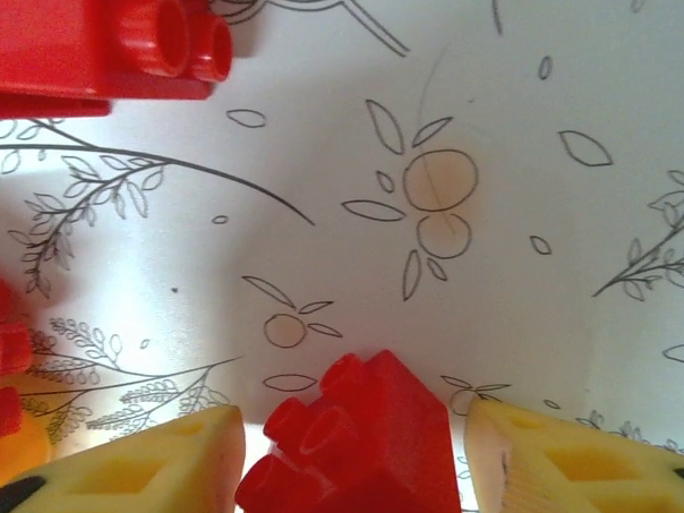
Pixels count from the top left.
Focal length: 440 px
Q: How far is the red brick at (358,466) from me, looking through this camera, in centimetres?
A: 6.7cm
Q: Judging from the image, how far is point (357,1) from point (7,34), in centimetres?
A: 4.7cm
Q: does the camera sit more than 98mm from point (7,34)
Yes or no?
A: No
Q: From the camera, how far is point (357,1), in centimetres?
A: 7.0cm
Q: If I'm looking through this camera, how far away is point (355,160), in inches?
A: 3.1in
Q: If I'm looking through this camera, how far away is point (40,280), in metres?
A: 0.094m
